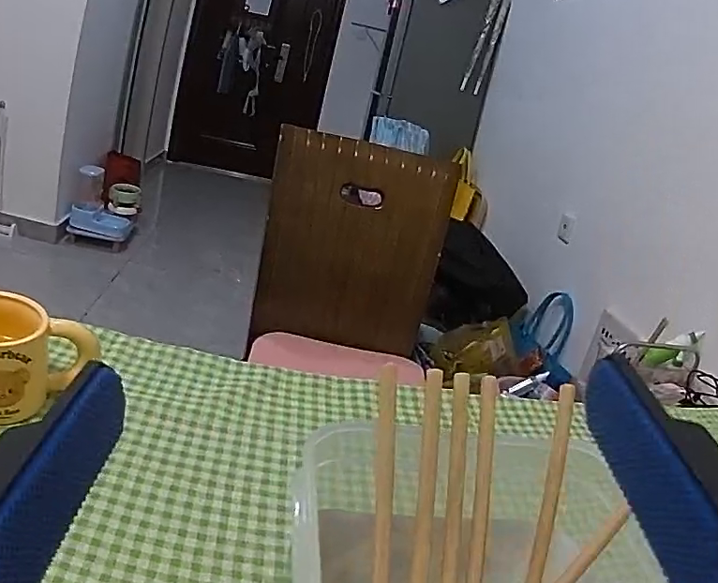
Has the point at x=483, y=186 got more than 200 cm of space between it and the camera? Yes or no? yes
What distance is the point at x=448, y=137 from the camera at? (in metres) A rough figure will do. 2.96 m
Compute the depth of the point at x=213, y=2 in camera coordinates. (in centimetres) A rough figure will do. 407 cm
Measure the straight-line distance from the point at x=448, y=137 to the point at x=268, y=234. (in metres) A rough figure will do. 2.00 m
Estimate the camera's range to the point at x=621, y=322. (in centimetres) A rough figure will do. 149 cm
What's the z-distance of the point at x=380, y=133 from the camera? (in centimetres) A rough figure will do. 269 cm
